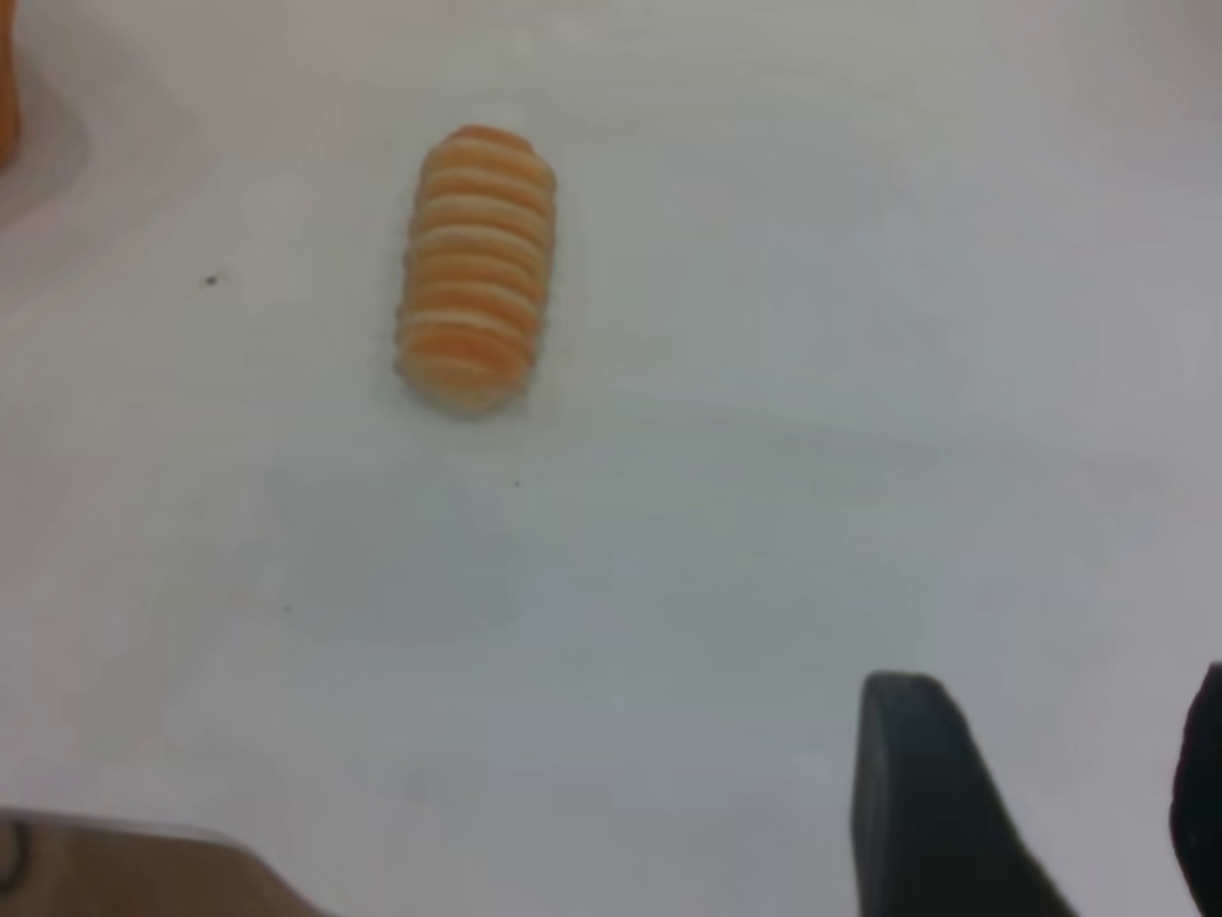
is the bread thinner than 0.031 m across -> no
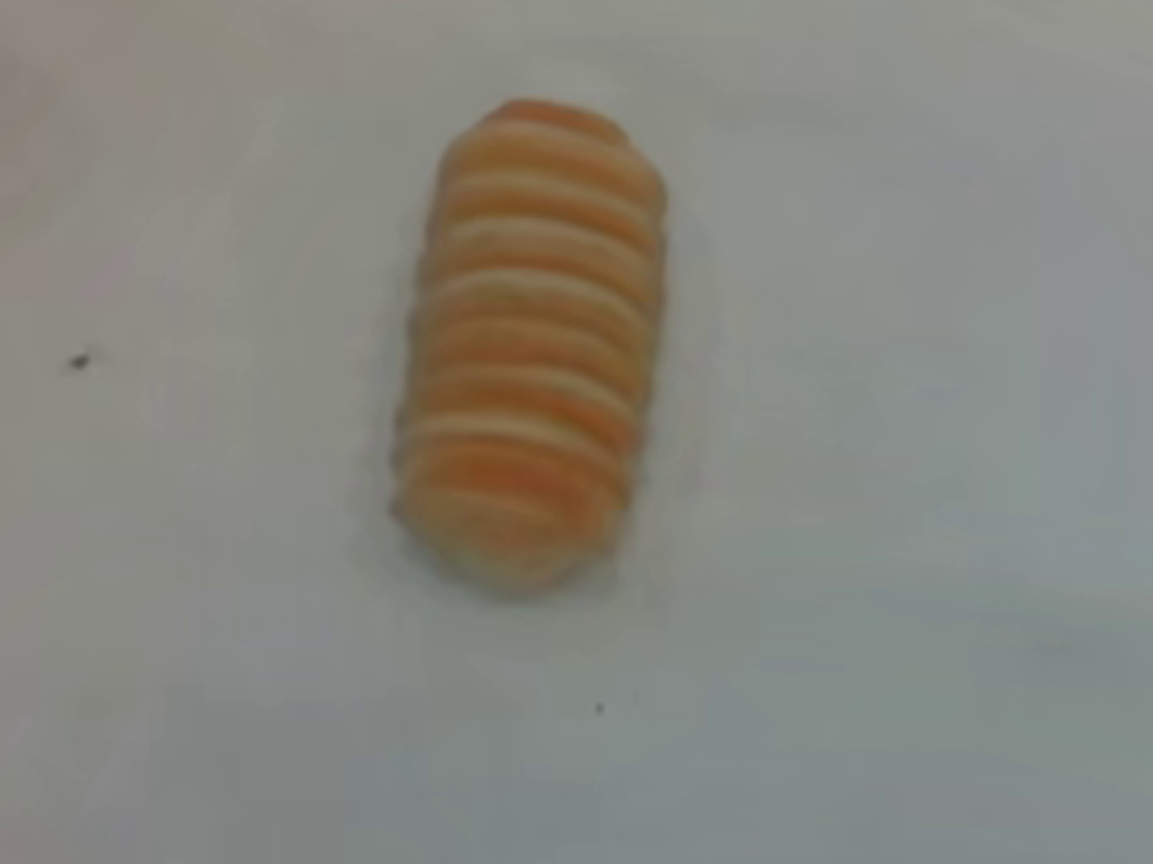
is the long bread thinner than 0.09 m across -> yes
